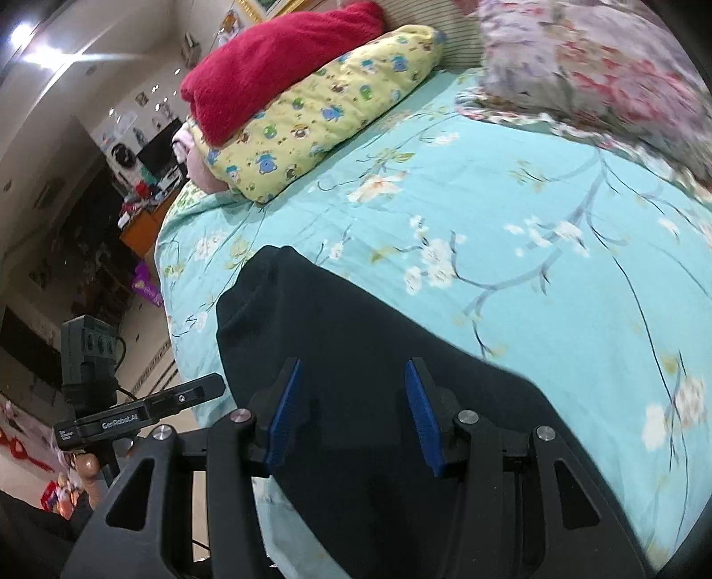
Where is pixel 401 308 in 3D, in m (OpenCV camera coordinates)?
(0.039, 0.014, 0.219)

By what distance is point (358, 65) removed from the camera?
357 millimetres

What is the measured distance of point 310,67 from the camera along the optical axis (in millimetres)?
367

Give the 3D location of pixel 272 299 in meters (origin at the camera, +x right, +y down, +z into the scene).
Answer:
(-0.074, 0.007, 0.244)

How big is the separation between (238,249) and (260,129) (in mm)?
210

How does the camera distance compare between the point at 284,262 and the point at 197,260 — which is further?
the point at 197,260

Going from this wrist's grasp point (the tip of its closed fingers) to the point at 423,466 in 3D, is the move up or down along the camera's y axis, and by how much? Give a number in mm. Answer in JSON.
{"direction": "down", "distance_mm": 68}

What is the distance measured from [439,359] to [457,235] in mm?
120

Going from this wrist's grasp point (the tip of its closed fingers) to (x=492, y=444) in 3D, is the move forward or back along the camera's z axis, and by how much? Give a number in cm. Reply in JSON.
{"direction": "back", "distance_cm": 6.8}

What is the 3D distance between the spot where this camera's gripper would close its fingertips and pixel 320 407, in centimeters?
7.8

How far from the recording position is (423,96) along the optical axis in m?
0.399

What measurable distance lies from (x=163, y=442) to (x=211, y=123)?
1.549 feet

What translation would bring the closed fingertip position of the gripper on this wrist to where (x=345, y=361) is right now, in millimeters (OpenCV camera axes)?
(-6, 14, 66)

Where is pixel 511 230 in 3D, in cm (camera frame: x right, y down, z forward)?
(13.7, -5.3, 20.5)

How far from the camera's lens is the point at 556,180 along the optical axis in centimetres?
20.2

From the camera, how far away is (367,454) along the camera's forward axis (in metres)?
0.157

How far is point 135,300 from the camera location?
3221 mm

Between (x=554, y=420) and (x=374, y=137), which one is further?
(x=374, y=137)

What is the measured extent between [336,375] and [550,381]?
15.1 centimetres

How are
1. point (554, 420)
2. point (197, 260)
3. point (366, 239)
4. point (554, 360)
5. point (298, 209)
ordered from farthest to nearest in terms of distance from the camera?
point (197, 260) → point (298, 209) → point (366, 239) → point (554, 360) → point (554, 420)

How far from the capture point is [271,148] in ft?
1.271

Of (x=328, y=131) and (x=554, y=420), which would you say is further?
(x=328, y=131)

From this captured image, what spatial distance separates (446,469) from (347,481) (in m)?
0.120

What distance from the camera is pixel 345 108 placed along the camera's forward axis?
1.270 ft

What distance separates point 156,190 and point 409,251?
276.3 centimetres

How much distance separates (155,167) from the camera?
1.877 meters

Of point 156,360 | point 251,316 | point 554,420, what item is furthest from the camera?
point 156,360
